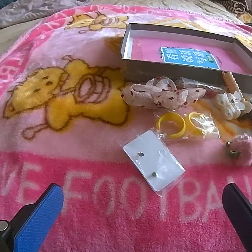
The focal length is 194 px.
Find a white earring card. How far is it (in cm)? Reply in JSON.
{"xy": [153, 164], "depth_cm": 20.7}
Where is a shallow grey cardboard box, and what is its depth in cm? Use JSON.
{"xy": [191, 75], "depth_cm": 30.2}
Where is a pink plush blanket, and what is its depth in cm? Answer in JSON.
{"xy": [15, 133], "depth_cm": 22.5}
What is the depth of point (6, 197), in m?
0.17
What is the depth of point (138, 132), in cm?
24.4
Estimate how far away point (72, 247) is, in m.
0.16
